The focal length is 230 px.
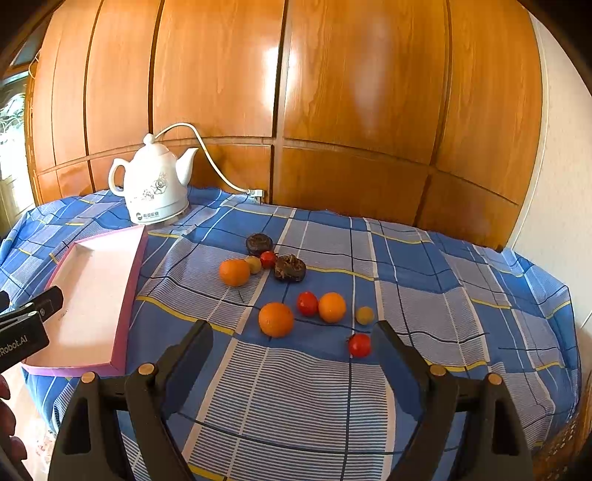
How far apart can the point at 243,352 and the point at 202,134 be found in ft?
1.726

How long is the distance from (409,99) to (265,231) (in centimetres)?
44.5

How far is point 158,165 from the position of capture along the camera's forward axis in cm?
37.3

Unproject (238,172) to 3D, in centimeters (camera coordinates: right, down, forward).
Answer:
(-13.3, -21.9, 54.2)

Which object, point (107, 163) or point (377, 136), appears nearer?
point (377, 136)

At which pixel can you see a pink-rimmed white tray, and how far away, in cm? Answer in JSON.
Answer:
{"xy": [133, 274], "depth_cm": 27.2}

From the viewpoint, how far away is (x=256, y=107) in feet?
1.450

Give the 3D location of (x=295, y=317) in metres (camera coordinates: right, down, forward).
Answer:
(0.006, 0.073, 0.275)

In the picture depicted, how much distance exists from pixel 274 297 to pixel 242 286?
4.9cm

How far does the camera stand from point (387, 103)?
38.7cm

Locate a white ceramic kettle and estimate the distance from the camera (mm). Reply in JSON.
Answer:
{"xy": [157, 185], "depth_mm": 379}

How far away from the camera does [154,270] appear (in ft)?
1.023

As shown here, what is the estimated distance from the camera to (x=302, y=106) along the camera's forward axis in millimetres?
428

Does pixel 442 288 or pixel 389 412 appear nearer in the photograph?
pixel 389 412

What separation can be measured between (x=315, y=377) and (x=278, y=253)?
8.78 inches

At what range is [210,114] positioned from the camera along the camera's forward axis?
0.459m

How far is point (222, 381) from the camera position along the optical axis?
191mm

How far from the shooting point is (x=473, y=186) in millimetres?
442

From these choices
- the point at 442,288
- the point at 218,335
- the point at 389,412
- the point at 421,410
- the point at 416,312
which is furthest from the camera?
the point at 442,288
